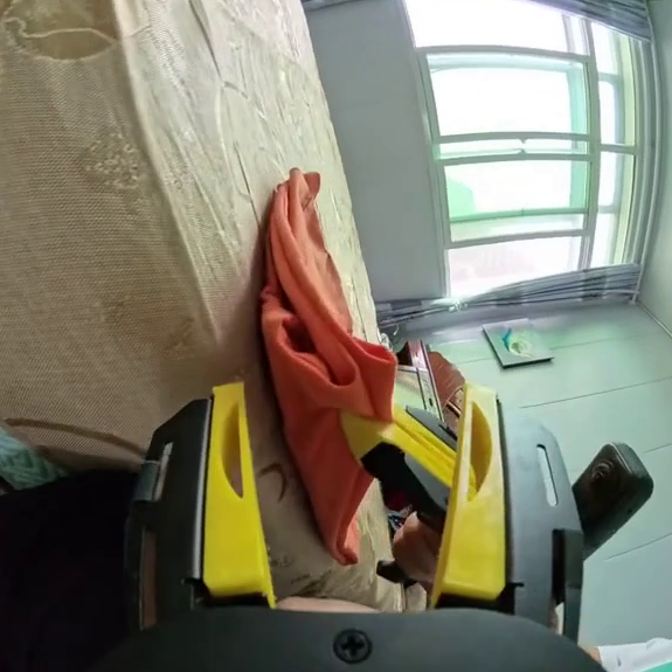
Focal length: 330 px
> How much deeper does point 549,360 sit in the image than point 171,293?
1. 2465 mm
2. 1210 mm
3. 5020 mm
1.
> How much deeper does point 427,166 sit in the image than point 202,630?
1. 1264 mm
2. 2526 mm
2.
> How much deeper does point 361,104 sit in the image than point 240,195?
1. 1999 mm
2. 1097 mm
1.
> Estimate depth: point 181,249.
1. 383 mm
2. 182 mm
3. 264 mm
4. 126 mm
2.
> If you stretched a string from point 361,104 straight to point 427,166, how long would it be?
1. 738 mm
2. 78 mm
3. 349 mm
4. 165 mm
1.
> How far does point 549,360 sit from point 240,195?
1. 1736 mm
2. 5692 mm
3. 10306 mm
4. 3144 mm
4.
